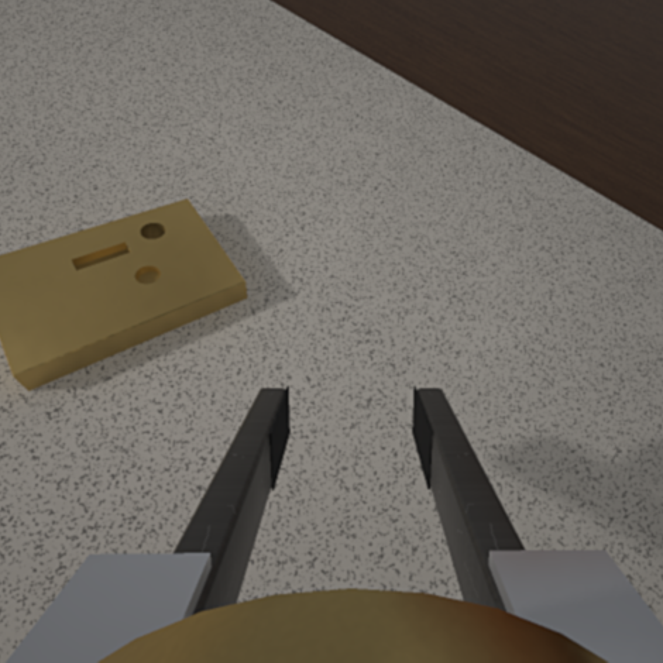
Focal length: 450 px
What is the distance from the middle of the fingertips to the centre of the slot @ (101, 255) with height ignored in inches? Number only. 6.1
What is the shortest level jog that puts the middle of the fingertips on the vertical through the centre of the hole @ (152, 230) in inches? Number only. 6.1
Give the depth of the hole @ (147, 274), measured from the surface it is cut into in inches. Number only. 0.2
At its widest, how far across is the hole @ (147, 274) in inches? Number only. 0.5
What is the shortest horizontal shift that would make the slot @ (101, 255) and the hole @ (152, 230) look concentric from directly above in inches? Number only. 1.1
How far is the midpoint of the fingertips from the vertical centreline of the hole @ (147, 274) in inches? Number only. 5.1
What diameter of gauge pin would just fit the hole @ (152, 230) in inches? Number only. 0.5
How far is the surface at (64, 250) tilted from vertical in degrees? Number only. 90
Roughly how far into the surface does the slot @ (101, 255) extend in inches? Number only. 0.2
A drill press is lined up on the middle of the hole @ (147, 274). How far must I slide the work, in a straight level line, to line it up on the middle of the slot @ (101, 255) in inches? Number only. 1.0
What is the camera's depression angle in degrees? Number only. 56
